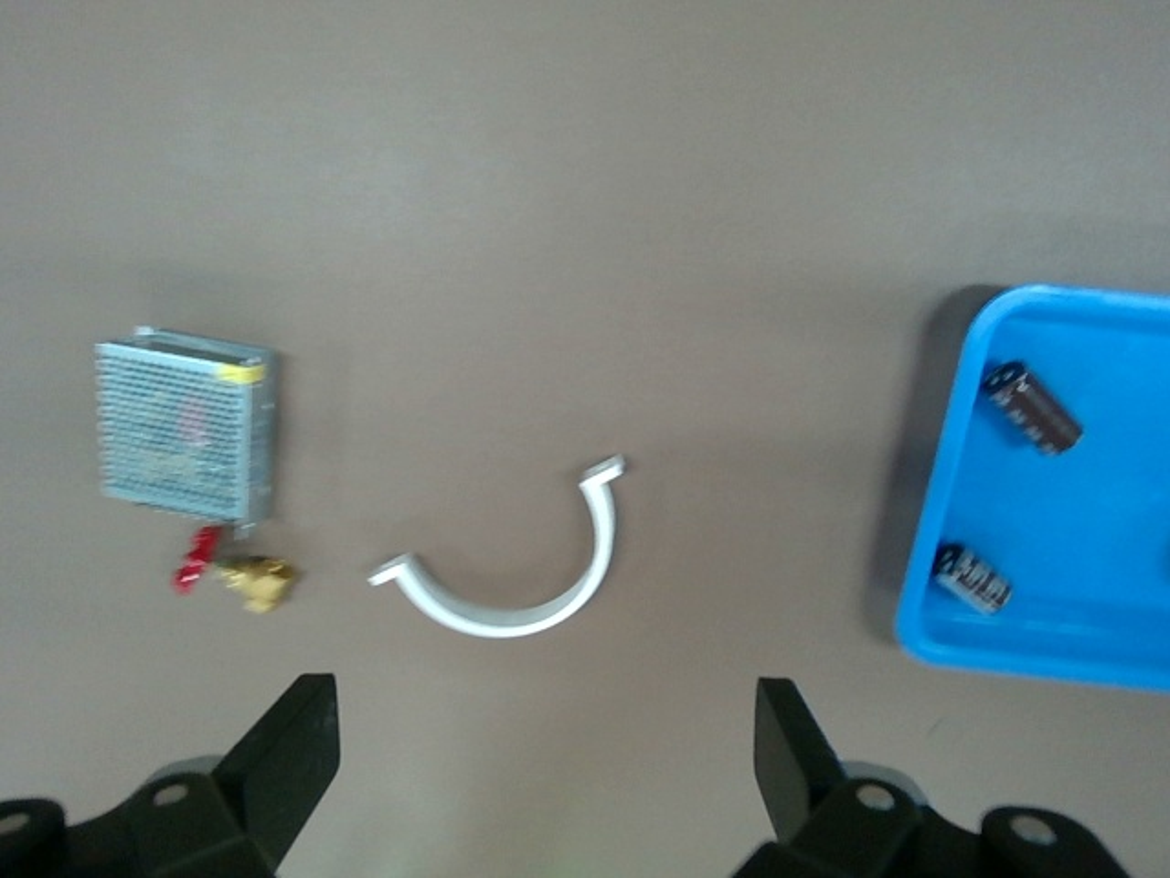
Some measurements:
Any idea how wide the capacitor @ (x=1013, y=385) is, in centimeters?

roughly 2.7 cm

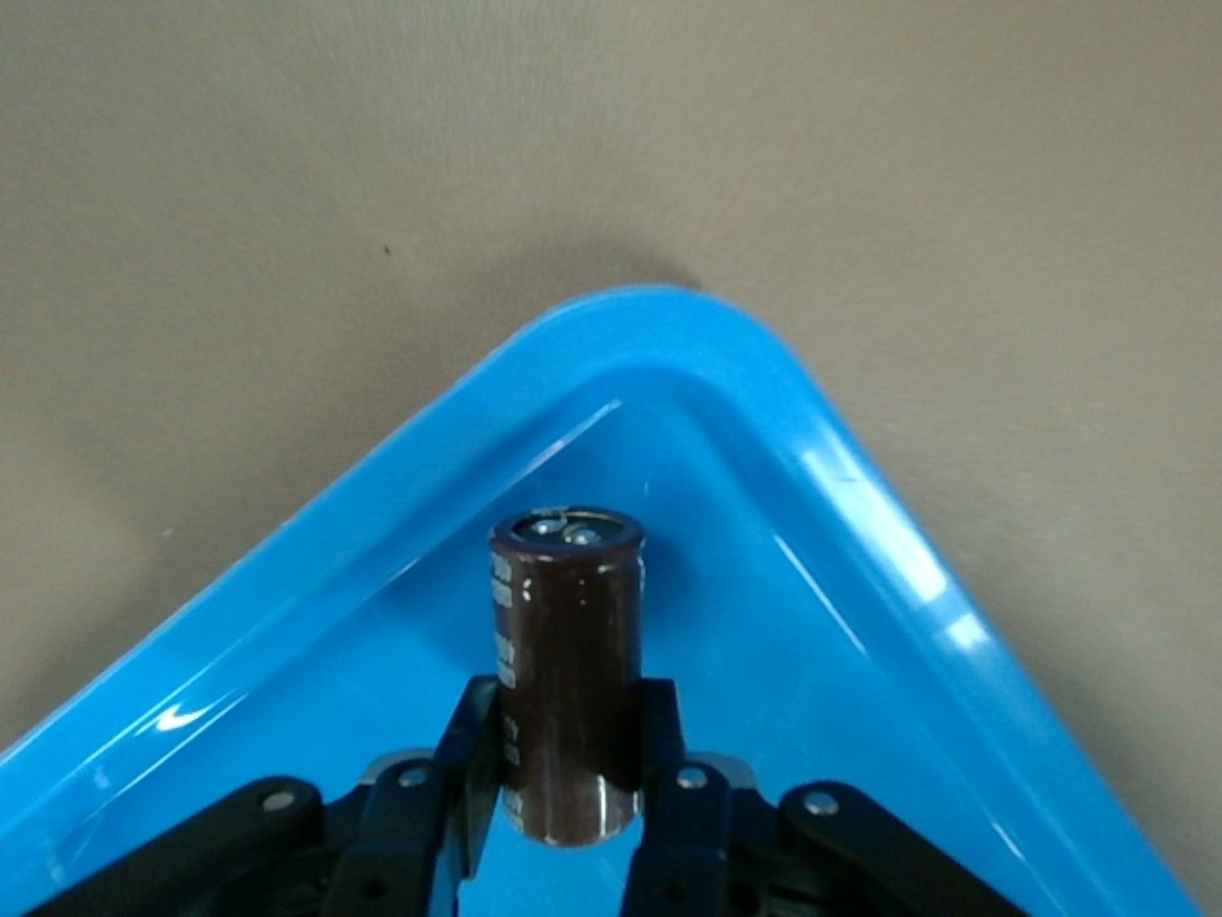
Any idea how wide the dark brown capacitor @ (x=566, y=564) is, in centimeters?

roughly 2.7 cm

